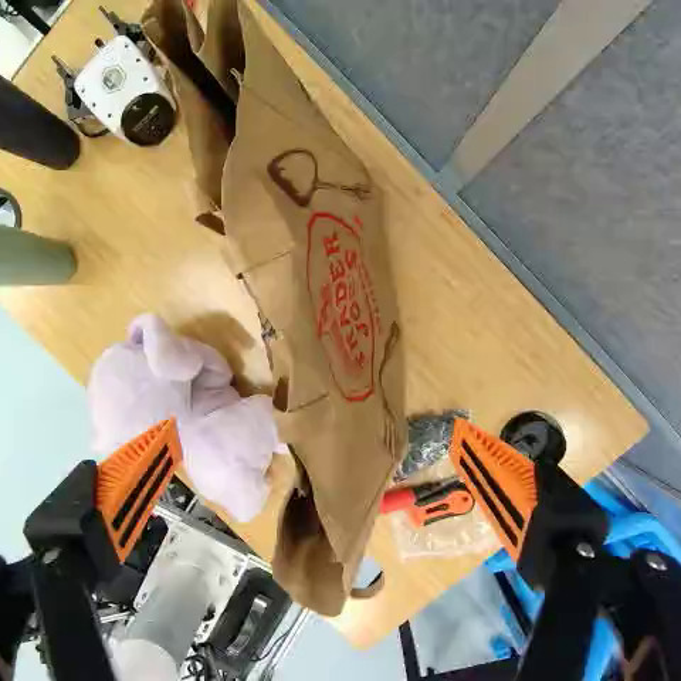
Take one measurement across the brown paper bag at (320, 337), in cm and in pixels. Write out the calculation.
Actual span ≈ 32.5 cm
Opposite edges: (281, 57), (354, 575)
Apparent span = √((354 - 281)² + (575 - 57)²) = 523 px
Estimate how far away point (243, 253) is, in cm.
20.7
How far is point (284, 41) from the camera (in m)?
0.47
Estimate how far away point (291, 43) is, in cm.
46.3
